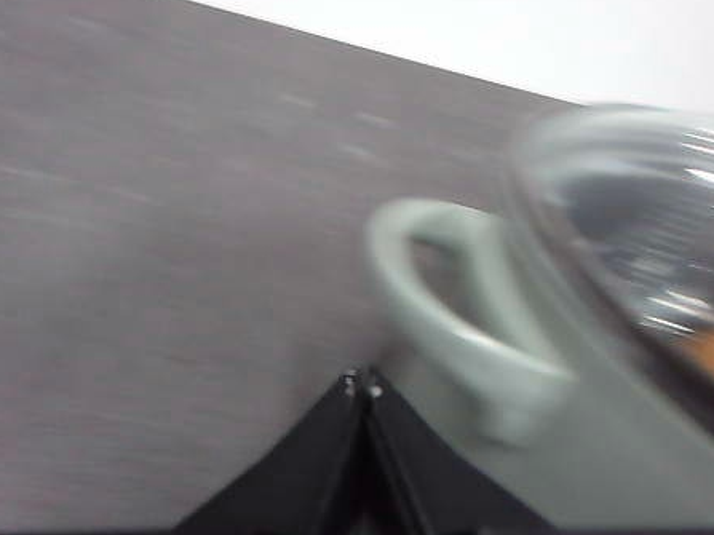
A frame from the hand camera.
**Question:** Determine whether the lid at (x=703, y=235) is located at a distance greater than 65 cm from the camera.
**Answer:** No

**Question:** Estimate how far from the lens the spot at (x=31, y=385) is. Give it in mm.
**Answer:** 279 mm

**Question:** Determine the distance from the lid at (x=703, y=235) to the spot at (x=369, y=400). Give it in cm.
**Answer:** 23.8 cm

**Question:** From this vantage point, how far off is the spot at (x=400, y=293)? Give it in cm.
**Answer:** 18.5 cm

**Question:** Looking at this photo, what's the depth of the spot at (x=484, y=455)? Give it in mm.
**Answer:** 209 mm

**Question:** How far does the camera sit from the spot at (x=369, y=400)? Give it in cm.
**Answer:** 11.5 cm

